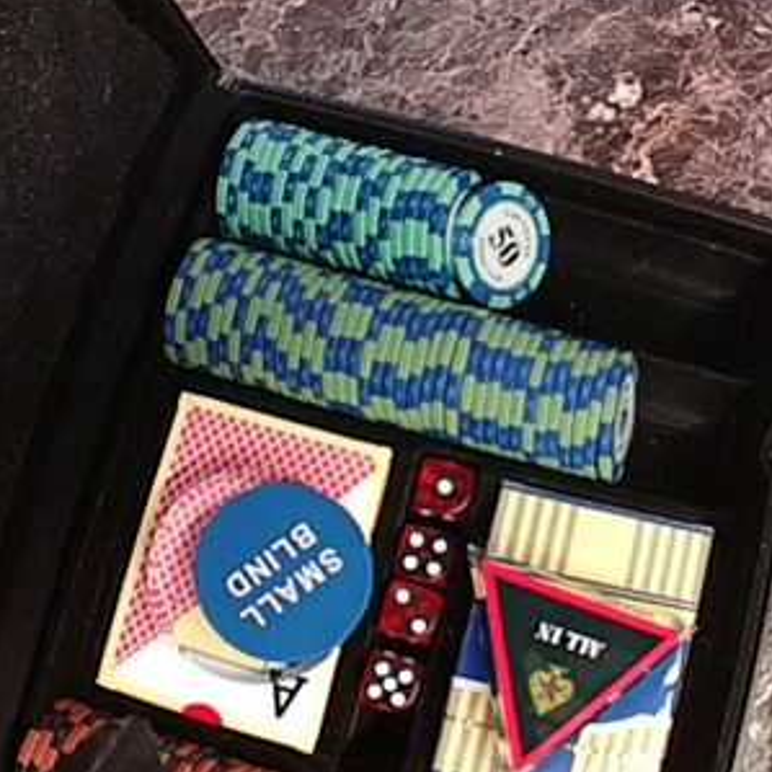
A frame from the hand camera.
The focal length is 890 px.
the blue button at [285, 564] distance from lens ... 0.225 meters
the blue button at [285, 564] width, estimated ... 0.048 meters
